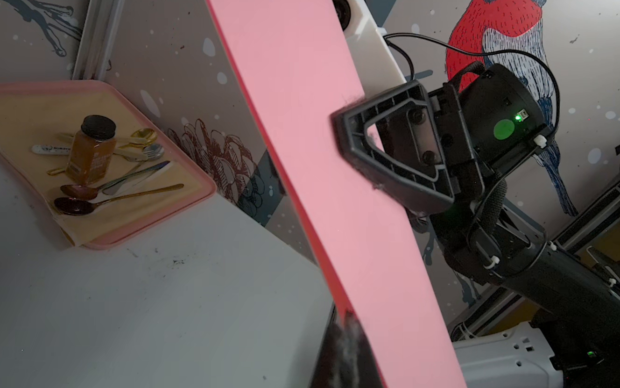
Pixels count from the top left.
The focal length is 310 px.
Am I right that the surface at (399, 87) is closer to the camera than the surface at (396, 79), or not?
Answer:
yes
Am I right that the surface at (592, 71) is closer to the camera than the surface at (93, 67), or not?
Answer:
yes
Can you measure the surface at (68, 146) to the surface at (396, 79) in inches? Answer in a sentence.
Answer:
Going straight from the surface at (68, 146) to the surface at (396, 79) covers 24.7 inches.
how about the surface at (68, 146), is it farther than 40 inches from the camera
Answer:
no
